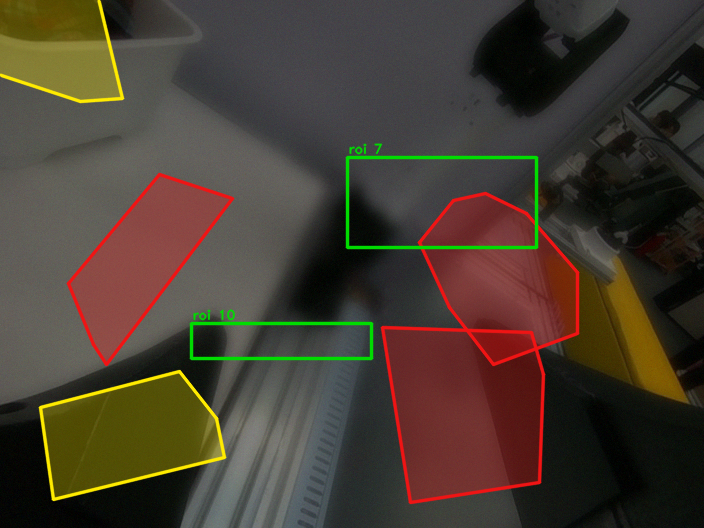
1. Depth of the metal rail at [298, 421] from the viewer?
0.481 m.
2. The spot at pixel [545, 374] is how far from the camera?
0.093 m.
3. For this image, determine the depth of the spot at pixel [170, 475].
0.104 m.
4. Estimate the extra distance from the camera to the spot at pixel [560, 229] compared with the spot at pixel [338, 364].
0.833 m.
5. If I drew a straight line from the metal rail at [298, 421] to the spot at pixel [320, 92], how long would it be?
0.595 m.
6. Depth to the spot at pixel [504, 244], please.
1.119 m.
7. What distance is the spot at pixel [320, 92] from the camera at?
0.813 m.
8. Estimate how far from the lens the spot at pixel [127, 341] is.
0.434 m.
